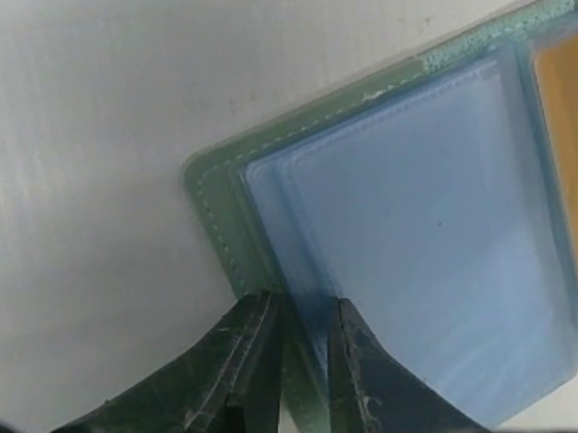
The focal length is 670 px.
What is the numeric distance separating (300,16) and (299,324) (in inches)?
2.71

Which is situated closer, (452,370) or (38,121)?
(38,121)

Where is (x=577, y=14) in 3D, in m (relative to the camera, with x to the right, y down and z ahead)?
(0.071, -0.049, 0.160)

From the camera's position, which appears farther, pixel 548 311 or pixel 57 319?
pixel 548 311

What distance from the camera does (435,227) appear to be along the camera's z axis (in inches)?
6.34

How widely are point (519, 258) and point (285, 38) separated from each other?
0.275ft

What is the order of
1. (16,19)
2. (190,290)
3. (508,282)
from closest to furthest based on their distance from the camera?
(16,19)
(190,290)
(508,282)

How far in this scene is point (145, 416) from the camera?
0.079 m

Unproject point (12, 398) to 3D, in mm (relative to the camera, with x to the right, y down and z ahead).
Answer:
(-58, 38, 142)

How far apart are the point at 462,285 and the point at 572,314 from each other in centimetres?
4.0

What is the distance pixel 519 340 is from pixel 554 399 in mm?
33

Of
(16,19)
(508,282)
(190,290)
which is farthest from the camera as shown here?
(508,282)

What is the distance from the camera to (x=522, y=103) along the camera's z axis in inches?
6.31

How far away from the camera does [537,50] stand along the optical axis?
0.520 feet

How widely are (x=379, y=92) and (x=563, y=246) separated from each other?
0.069 metres

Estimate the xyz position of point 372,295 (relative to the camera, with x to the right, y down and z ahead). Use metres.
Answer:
(0.020, 0.019, 0.160)

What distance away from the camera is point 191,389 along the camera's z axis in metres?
0.089

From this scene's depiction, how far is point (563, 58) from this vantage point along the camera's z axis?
0.528 ft

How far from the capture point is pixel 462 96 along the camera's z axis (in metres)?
0.155

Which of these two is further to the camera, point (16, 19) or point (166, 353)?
point (166, 353)

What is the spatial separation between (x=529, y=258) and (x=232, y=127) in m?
0.087

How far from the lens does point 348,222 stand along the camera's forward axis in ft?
0.501

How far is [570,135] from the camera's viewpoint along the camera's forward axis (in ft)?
0.546
